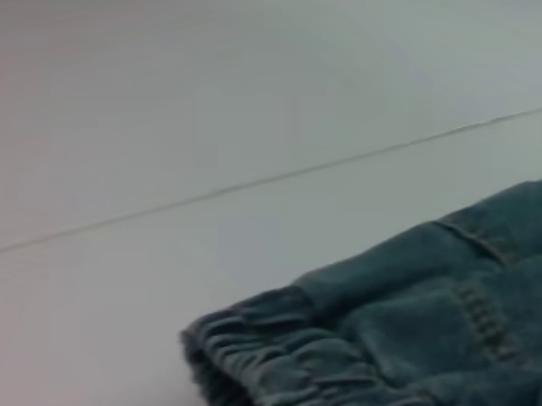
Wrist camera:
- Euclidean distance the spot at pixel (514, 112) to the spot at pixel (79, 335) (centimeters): 31.1
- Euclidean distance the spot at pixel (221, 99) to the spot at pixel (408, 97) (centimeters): 12.2
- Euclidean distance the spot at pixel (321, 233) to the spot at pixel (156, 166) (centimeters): 12.4
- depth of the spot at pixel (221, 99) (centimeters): 59.8
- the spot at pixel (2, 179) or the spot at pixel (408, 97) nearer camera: spot at pixel (2, 179)
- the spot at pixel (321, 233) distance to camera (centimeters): 41.6
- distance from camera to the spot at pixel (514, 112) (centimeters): 54.6
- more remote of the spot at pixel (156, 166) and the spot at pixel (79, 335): spot at pixel (156, 166)
